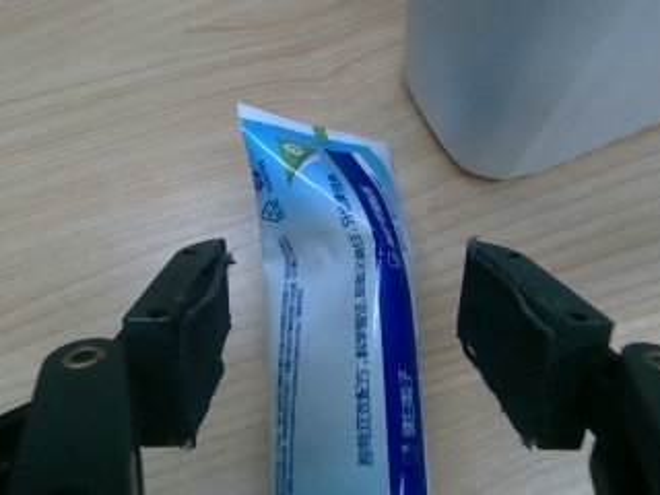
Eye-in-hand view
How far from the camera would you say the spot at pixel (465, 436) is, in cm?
13.5
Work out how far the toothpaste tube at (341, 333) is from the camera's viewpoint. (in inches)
4.7
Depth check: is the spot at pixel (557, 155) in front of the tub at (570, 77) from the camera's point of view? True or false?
False
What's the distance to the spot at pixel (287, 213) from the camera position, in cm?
13.2
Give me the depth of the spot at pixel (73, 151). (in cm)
17.8
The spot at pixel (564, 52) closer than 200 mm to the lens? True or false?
True
